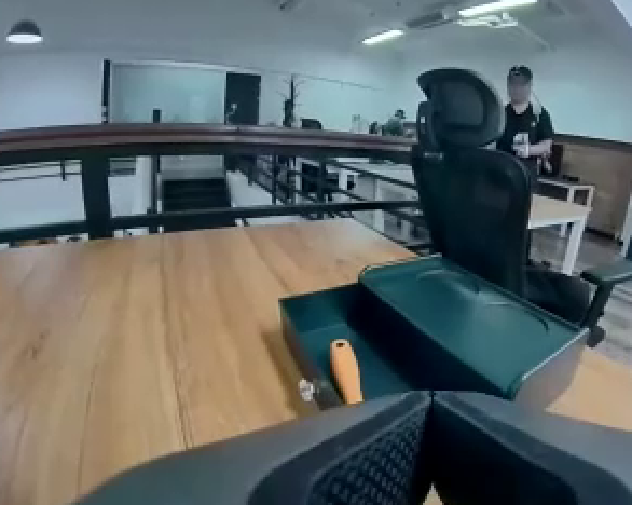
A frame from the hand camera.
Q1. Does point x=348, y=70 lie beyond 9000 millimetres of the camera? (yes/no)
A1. No

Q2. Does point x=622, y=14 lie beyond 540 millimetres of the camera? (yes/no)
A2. Yes

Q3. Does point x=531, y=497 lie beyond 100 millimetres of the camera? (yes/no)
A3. No

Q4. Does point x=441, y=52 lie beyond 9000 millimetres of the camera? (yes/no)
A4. No

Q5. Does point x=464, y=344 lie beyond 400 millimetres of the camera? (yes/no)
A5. No

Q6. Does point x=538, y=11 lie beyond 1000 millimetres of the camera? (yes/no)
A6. Yes

